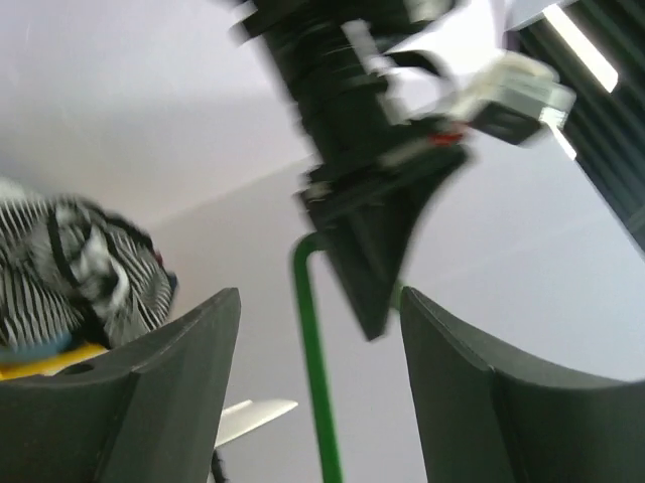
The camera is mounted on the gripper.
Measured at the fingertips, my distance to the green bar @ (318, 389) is 0.102 m.
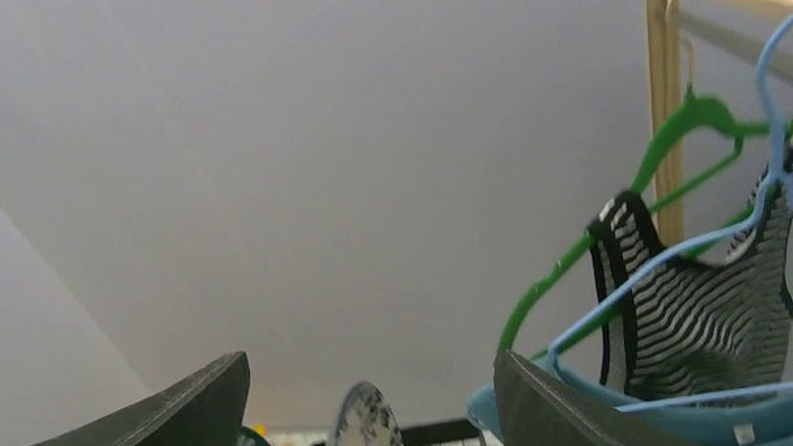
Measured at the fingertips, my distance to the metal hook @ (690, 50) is 0.447 m.
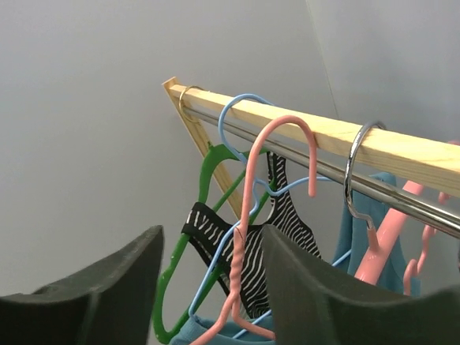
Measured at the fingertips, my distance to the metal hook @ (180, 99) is 0.287 m.
